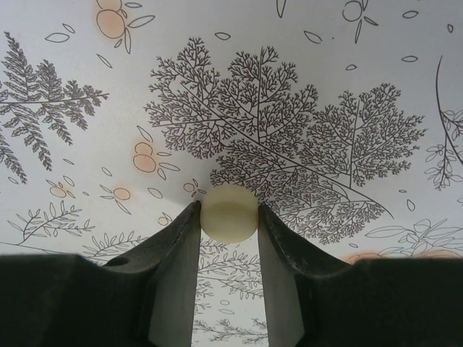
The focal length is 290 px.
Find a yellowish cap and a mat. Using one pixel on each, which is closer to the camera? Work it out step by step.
Yellowish cap: pixel (229, 215), depth ≈ 13.5 cm
Mat: pixel (347, 44), depth ≈ 10.5 cm
Comparison: 10.5 < 13.5
Closer to the camera: mat
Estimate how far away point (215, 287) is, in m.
0.187
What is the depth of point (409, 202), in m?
0.144
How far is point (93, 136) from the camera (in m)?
0.129
